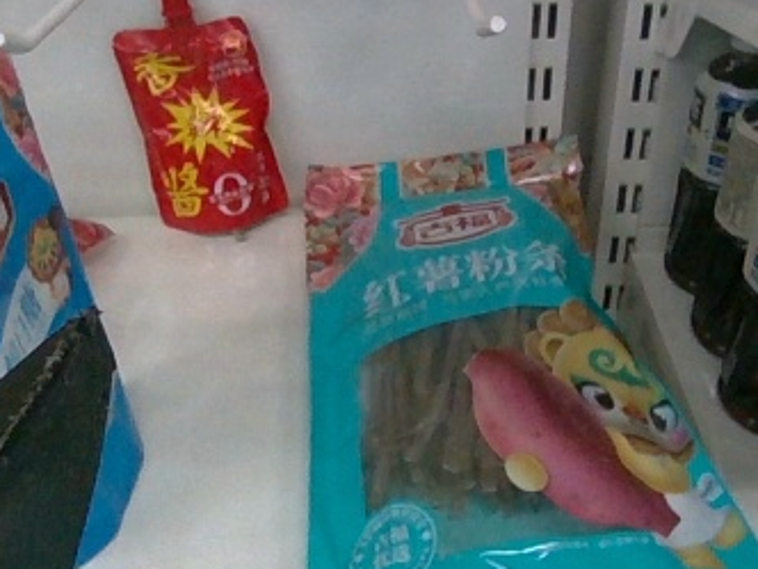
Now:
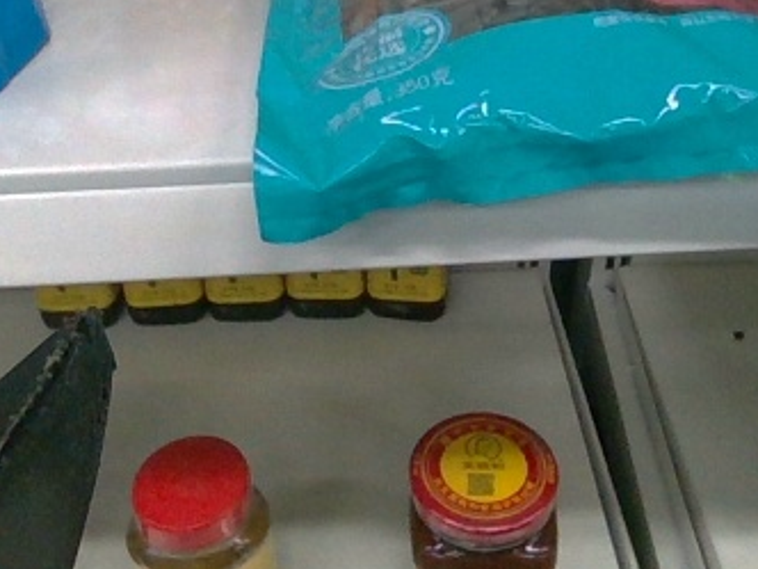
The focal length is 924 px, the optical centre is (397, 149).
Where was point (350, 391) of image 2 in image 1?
out of view
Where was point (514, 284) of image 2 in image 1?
hidden
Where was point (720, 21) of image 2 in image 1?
[625, 544]
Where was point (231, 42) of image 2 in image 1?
[279, 461]
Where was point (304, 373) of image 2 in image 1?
out of view
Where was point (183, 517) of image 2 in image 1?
out of view
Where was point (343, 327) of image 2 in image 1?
hidden
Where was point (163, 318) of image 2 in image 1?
hidden
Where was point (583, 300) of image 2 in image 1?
hidden
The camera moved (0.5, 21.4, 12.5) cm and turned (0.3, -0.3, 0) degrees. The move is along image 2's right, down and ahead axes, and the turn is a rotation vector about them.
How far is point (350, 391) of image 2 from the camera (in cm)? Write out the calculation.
Match in image 1: out of view, so can't triangulate
Estimated depth ≈ 63.7 cm
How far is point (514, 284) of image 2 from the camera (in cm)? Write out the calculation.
Match in image 1: hidden, so can't triangulate
Estimated depth ≈ 74.2 cm
